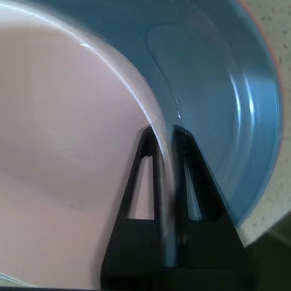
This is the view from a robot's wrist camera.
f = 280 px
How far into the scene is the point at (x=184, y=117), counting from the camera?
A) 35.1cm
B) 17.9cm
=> B) 17.9cm
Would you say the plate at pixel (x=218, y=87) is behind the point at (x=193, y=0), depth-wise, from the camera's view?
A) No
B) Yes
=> B) Yes
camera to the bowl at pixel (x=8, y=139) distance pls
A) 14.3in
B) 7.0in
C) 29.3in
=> B) 7.0in
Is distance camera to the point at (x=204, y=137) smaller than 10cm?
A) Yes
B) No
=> B) No
